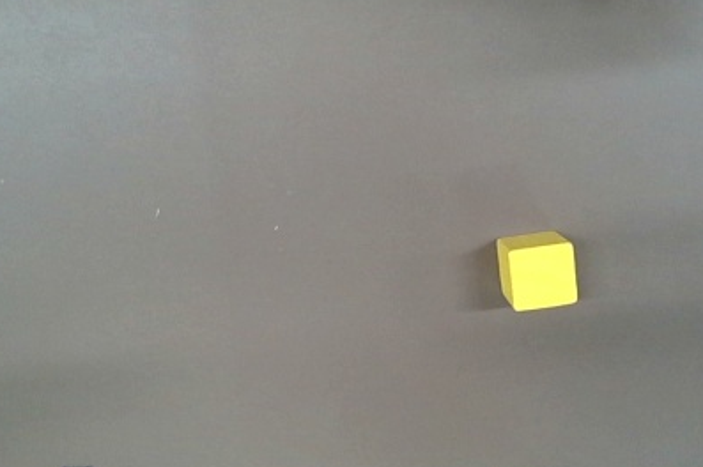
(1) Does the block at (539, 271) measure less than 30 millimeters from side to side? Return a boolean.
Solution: False
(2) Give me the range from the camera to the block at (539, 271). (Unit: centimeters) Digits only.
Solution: 52.4
